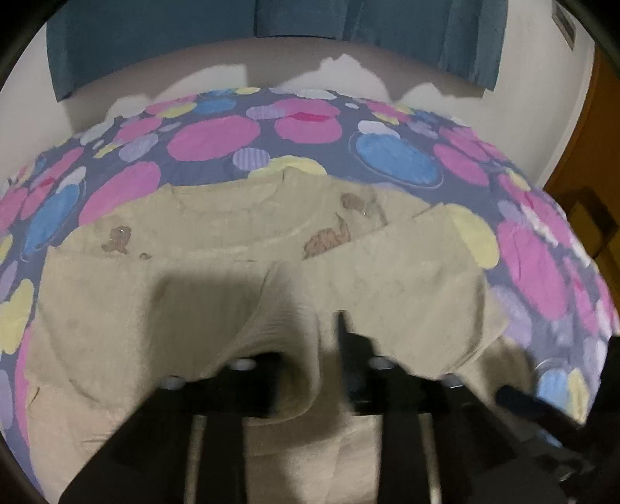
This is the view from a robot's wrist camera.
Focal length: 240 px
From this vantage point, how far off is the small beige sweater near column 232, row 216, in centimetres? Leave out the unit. 21.0
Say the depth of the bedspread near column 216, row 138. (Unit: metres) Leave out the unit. 0.304
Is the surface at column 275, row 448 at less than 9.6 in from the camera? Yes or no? yes
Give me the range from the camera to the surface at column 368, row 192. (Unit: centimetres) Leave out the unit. 25.1
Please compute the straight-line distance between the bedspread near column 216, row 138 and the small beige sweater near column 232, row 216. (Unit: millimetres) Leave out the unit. 184
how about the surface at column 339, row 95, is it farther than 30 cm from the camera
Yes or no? yes
